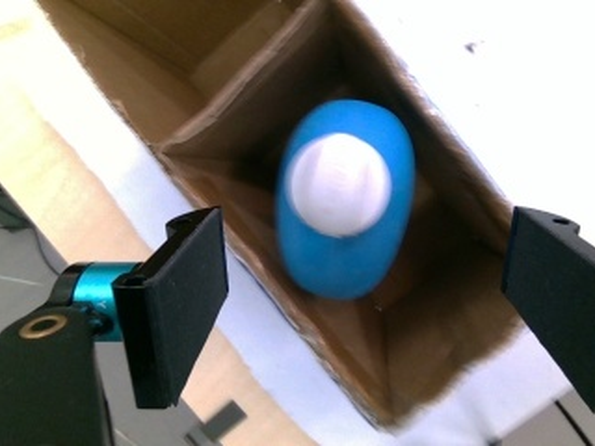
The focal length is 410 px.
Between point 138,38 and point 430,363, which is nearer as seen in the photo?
point 430,363

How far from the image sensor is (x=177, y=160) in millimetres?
178

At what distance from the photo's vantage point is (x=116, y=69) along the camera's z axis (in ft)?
0.645

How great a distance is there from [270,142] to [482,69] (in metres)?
0.170

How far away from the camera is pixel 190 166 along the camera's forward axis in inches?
7.36

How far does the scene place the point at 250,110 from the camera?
194 millimetres

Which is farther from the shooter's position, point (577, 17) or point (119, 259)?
point (119, 259)

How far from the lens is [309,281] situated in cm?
18.5

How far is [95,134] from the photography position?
0.361 metres

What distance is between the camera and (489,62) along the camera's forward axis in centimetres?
29.2

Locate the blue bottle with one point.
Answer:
[346, 199]

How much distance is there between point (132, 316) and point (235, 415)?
0.340m

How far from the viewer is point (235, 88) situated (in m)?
0.163

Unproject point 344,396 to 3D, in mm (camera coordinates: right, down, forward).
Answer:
(41, 150, 346)

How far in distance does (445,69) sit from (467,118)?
4.1cm

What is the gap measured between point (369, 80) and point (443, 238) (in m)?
0.154

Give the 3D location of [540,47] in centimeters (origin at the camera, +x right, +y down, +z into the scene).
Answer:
(18.1, -13.1, 28.5)

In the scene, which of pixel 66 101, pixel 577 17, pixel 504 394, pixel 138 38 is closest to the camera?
pixel 138 38
